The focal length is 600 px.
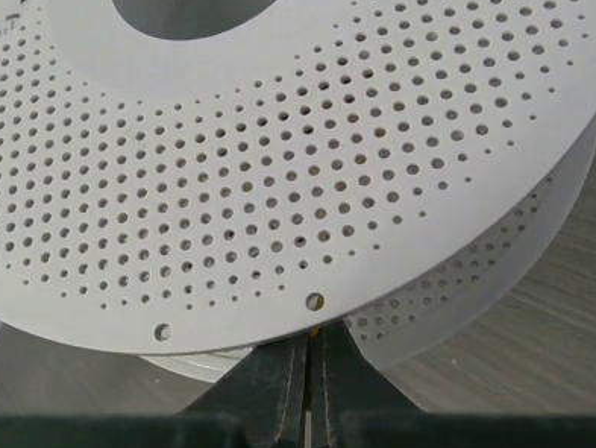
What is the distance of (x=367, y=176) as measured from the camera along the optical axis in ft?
0.361

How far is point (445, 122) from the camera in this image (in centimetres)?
11.0

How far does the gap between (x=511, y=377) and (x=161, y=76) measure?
287mm

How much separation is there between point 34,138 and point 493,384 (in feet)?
0.973

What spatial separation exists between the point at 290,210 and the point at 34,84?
0.075 m

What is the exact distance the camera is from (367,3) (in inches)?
4.94

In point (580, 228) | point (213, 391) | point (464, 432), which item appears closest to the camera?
point (464, 432)

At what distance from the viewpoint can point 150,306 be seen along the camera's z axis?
110 millimetres

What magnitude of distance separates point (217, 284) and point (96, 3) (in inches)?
3.31

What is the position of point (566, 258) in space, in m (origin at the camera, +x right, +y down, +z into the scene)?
(0.162, 0.021, 0.350)

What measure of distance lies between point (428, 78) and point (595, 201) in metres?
0.285

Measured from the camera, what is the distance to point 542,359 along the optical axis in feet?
1.096

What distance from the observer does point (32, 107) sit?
0.139 metres

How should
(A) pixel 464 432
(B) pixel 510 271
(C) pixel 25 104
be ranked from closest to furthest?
(A) pixel 464 432 → (C) pixel 25 104 → (B) pixel 510 271

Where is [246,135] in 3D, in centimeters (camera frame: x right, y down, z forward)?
(-1.0, -1.7, 12.0)

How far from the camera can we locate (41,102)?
0.139 meters

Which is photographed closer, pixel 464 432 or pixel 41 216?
pixel 464 432

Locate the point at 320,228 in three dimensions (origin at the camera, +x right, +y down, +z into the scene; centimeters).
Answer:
(0.4, 0.1, 10.8)

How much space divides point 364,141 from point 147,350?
0.055 metres

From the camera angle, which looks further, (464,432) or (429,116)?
(429,116)

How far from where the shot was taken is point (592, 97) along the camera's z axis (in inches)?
4.07

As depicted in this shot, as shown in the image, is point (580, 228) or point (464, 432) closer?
point (464, 432)

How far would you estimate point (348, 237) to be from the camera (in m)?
0.106
